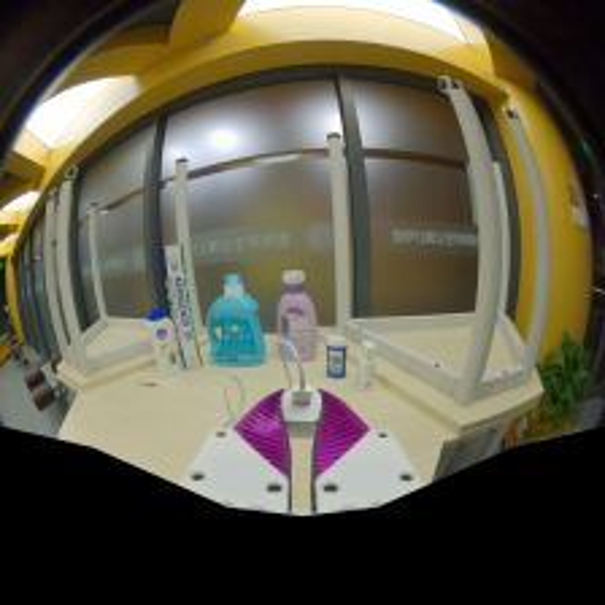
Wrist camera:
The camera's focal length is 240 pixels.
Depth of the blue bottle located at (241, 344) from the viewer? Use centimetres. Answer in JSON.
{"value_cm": 68.7}
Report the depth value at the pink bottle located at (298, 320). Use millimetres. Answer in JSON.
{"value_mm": 689}
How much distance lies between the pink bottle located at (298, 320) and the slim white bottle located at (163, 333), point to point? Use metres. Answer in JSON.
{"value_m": 0.410}
